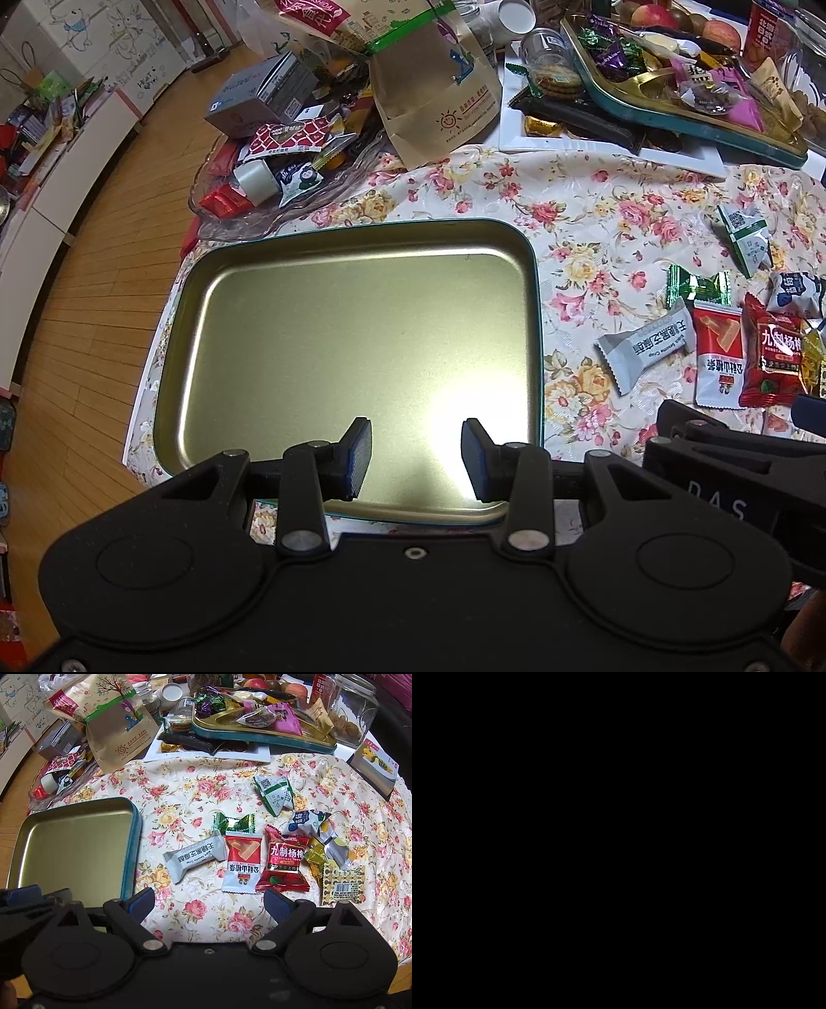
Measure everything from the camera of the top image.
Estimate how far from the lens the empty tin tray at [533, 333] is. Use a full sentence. From where the picture was taken, the empty tin tray at [533, 333] is about 259 millimetres away.
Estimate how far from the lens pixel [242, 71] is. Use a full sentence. From where the picture was taken, pixel [242, 71] is about 349 millimetres away.
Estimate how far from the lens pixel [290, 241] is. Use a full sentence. From where the picture was taken, pixel [290, 241] is about 306 millimetres away.
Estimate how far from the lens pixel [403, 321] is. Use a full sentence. From where the picture was taken, pixel [403, 321] is about 285 millimetres away.
